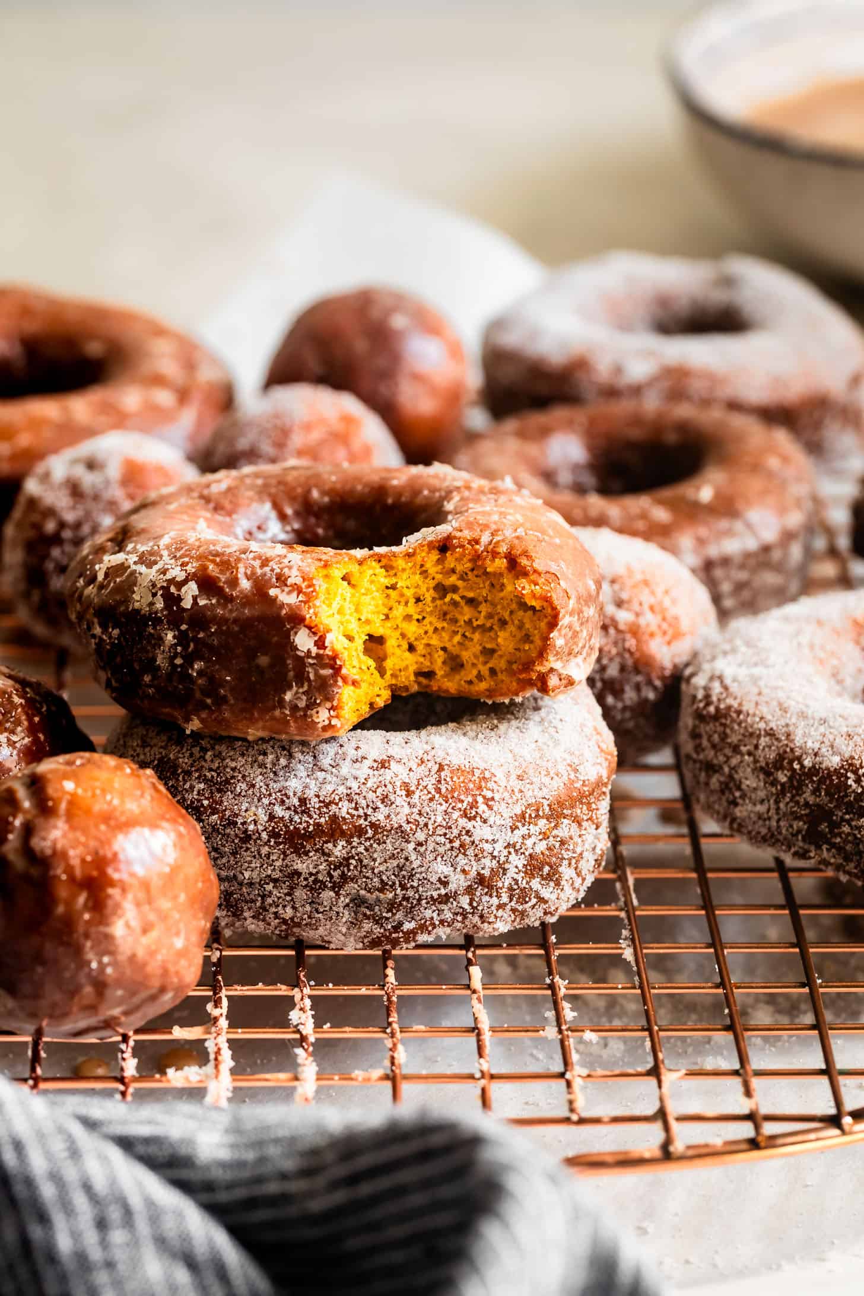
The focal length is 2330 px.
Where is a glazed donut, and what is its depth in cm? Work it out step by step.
Location: (332, 596)
Edges: (72, 608), (596, 585)
Apparent size = √((596 - 72)² + (608 - 585)²) = 525 px
Actual size ≈ 8.4 cm
Depth = focal length · actual size / apparent size = 2330 · 8.4 / 525 = 37.3 cm
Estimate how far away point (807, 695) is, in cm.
40.2
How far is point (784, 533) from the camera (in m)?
0.474
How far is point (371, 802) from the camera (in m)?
0.370
